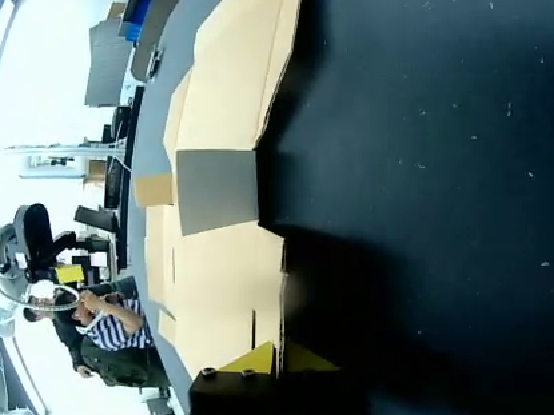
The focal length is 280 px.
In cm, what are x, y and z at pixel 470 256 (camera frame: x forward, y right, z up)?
(6.7, 5.7, -1.3)

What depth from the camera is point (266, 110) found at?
0.487 ft

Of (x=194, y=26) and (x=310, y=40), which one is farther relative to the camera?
(x=194, y=26)

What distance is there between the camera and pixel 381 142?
0.318ft

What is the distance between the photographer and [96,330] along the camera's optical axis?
52.71 inches

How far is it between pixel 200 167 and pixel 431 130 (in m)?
0.101

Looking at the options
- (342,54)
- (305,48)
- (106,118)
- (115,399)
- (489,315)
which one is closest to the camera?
(489,315)

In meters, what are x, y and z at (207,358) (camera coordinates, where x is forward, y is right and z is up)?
(0.198, -0.057, -0.120)

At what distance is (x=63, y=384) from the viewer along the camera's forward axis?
263.7 cm

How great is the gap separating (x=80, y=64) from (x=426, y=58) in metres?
3.470

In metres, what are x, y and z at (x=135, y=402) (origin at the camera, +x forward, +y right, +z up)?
(3.441, -2.440, -3.170)

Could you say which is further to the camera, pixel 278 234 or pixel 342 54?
pixel 278 234

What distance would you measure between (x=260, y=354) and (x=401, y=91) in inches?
4.29

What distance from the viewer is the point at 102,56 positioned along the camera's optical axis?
222.2cm

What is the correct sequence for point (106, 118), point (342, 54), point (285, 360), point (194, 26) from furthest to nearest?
point (106, 118)
point (194, 26)
point (342, 54)
point (285, 360)

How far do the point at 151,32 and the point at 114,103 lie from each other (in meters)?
1.386

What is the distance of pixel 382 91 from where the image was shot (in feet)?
0.317

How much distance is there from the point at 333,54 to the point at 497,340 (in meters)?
0.132

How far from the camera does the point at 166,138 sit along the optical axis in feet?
1.184

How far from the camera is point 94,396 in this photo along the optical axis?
9.713 ft

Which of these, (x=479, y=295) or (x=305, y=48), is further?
(x=305, y=48)

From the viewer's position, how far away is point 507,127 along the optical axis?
2.30 inches

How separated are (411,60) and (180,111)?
0.281 metres
